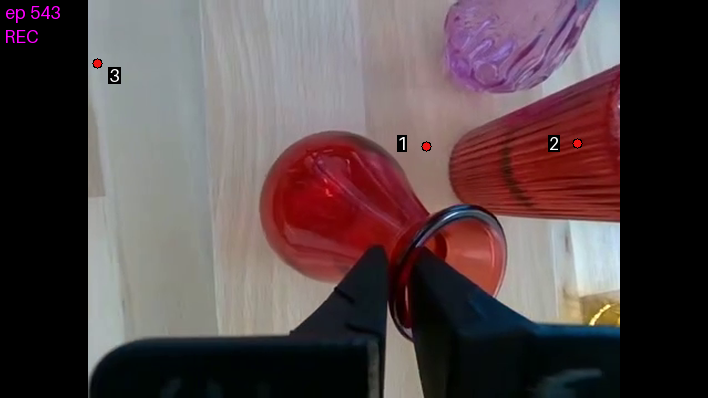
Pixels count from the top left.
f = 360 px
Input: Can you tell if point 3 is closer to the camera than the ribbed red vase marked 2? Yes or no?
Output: No.
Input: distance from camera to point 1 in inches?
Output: 8.1 inches.
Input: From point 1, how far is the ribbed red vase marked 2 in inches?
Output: 3.8 inches.
